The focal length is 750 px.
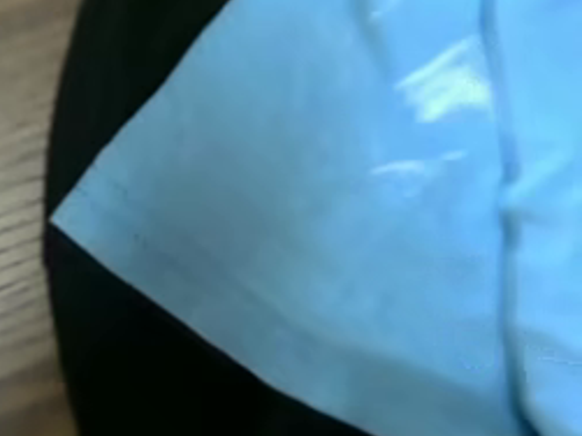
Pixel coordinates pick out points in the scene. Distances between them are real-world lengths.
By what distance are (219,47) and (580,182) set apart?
94 mm

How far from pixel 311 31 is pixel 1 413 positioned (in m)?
0.119

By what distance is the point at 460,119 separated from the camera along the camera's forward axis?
0.640ft

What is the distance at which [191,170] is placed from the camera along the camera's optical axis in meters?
0.179

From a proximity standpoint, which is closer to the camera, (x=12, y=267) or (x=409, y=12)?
(x=12, y=267)

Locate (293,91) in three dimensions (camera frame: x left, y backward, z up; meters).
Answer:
(0.000, -0.188, 0.031)

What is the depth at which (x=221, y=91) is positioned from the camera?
7.26 inches

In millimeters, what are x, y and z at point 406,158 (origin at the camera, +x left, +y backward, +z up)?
(-27, -193, 14)

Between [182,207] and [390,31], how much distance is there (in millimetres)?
67

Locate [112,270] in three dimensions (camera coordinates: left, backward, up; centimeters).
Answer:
(4.1, -16.8, -1.2)

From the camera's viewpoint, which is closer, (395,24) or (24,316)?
(24,316)

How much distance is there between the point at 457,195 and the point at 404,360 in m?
0.042

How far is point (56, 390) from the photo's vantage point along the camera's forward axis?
174mm

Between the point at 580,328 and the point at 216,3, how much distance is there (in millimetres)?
117

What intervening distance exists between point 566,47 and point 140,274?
120 mm

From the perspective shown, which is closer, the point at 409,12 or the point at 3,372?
the point at 3,372

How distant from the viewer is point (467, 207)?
7.65 inches

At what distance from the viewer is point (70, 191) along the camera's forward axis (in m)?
0.173

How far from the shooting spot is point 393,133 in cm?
19.2

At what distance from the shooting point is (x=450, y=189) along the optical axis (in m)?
0.194

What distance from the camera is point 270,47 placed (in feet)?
0.617
